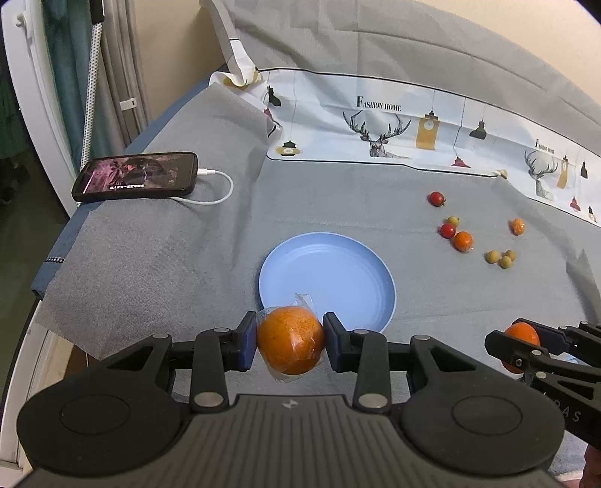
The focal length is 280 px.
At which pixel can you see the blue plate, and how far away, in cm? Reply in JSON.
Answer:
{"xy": [338, 270], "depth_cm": 41.9}

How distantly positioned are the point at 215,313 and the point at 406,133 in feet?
2.184

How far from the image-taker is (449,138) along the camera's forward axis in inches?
25.73

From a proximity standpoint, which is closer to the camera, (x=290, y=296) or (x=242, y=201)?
(x=290, y=296)

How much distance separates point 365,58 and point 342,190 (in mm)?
352

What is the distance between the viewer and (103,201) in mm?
262

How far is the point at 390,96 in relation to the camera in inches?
23.72

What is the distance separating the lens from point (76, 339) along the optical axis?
175mm

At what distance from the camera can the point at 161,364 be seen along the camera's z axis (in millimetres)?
75

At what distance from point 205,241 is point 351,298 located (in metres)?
0.215

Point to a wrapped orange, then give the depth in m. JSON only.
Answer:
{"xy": [291, 340], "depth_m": 0.123}

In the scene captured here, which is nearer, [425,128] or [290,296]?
[290,296]

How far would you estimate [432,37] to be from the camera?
48.0 cm

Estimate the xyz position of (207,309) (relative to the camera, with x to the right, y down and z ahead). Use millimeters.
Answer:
(-93, 64, 292)

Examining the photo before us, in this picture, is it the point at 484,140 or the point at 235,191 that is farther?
the point at 484,140

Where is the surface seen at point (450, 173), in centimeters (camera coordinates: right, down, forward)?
(40.5, -19.9, 61.7)

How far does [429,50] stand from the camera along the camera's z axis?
19.87 inches

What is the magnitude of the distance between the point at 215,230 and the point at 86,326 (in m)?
0.205

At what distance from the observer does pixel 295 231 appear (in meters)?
0.474
